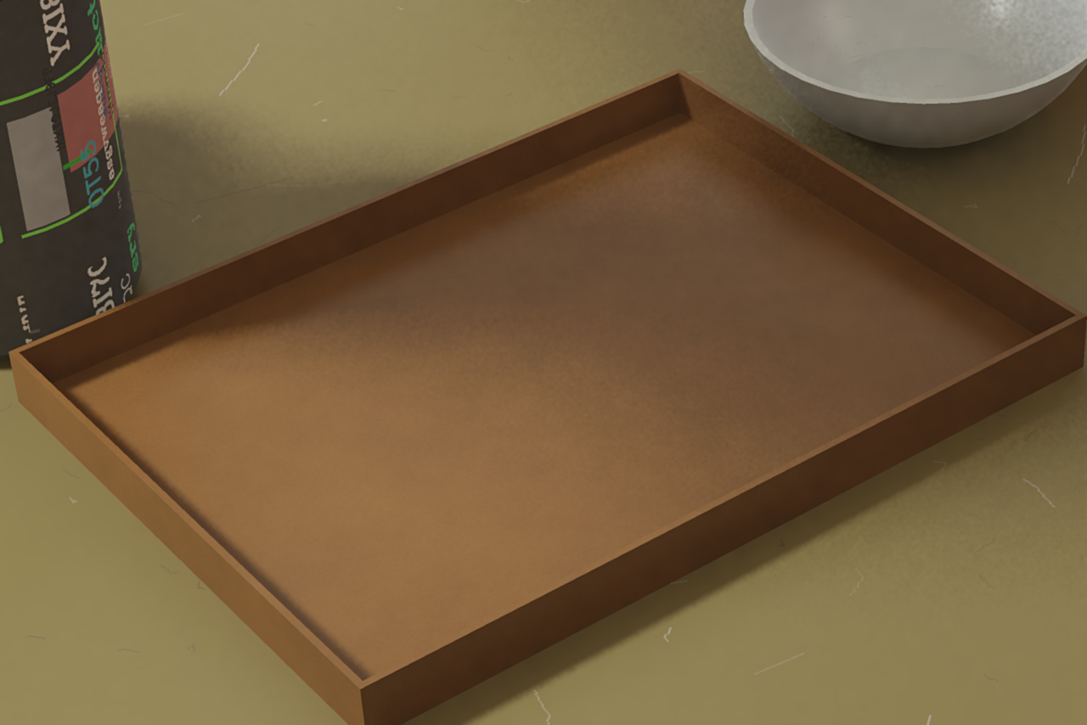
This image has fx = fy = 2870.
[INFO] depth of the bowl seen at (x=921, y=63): 103.3 cm.
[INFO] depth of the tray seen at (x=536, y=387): 88.7 cm.
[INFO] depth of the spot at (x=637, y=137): 100.4 cm.
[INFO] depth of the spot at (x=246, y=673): 79.1 cm.
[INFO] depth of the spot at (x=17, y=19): 85.1 cm.
